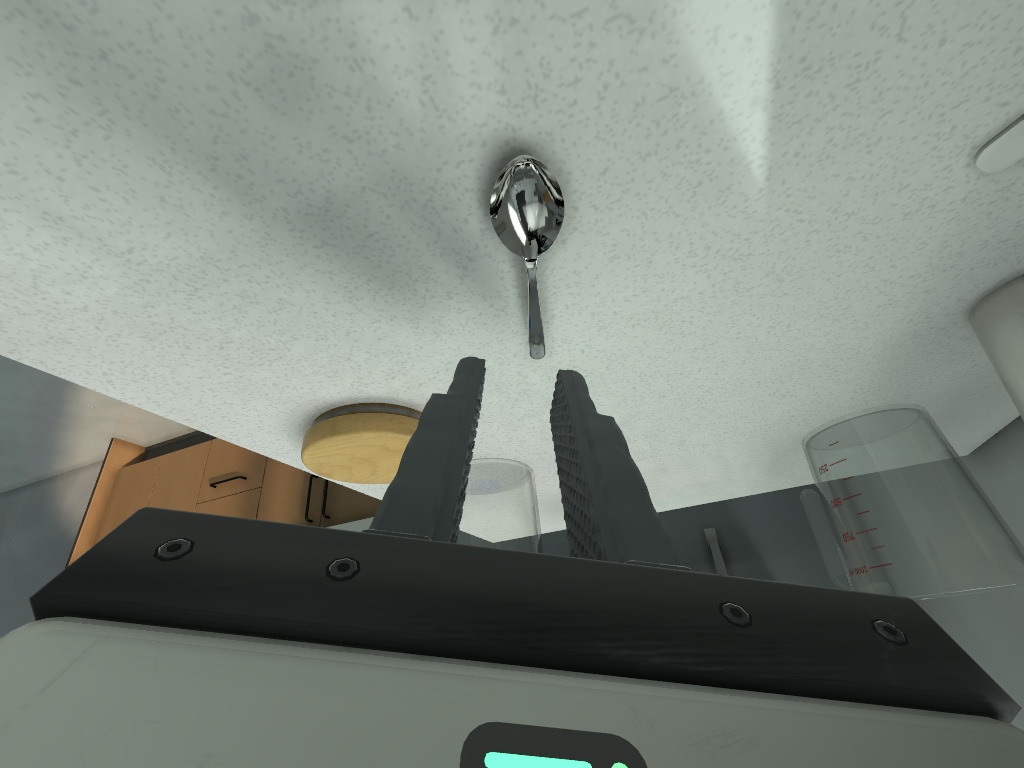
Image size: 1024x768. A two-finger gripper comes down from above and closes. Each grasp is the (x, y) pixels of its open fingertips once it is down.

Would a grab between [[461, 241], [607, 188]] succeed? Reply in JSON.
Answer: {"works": true}

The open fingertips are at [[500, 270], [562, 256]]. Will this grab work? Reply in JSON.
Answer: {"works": true}

